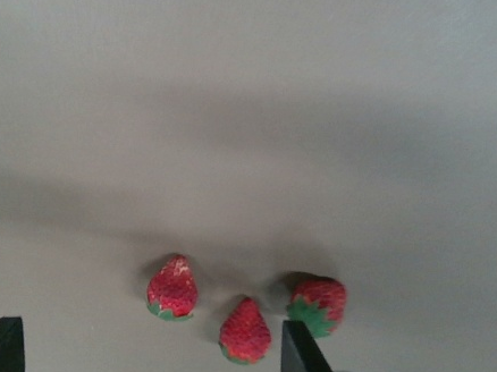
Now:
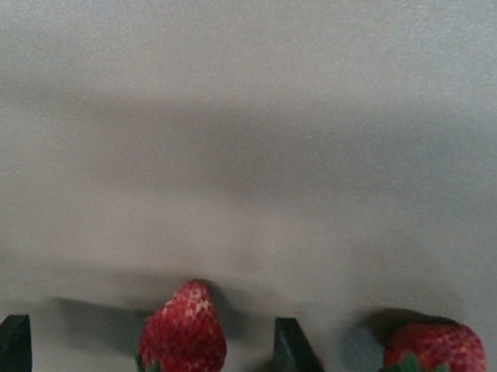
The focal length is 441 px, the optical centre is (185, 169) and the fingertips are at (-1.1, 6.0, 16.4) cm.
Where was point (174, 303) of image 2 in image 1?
[167, 268]
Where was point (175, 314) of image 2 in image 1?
[168, 274]
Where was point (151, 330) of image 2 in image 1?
[154, 283]
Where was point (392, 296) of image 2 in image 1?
[296, 264]
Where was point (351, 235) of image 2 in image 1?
[272, 229]
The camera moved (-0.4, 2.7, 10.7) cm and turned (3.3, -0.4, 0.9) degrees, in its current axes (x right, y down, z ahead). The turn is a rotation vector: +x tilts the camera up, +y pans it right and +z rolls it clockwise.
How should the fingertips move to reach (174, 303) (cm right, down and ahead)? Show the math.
In image 1: (167, 268)
Lens distortion: small, but the parallax is too slight for a reliable depth
Estimated depth ≈ 14.8 cm
Right of the camera = (x - centre x) · depth / focal length = (174 - 185) · 14.8 / 441 = -0.4 cm
Down from the camera = (y - centre y) · depth / focal length = (303 - 169) · 14.8 / 441 = 4.5 cm
From the fingertips = (right, down, depth) - fingertips = (-0.4, 4.5, 14.8) - (-1.1, 6.0, 16.4) = (0.7, -1.5, -1.6) cm
Between the fingers? maybe
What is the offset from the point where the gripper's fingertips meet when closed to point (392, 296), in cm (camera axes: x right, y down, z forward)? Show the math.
In image 1: (296, 264)
Lens distortion: small
Corrected for the turn = (296, 264) rotated by (-3.3, 0.4, -0.9) degrees = (303, 289)
Disparity in x = 303 - 392 = -89 px
Pixels from centre = 303 - 185 = 118 px
Depth = (focal length · move right - pixels from centre · move ahead) / disparity = (441 · (-0.4) - 118 · 10.7) / (-89) = (-176.4 - 1262.6) / (-89) = -1439 / (-89) = 16.2 cm
Right of the camera = (x - centre x) · depth / focal length = (392 - 185) · 16.2 / 441 = 7.6 cm
Down from the camera = (y - centre y) · depth / focal length = (296 - 169) · 16.2 / 441 = 4.7 cm
From the fingertips = (right, down, depth) - fingertips = (7.6, 4.7, 16.2) - (-1.1, 6.0, 16.4) = (8.7, -1.3, -0.2) cm
Between the fingers? no
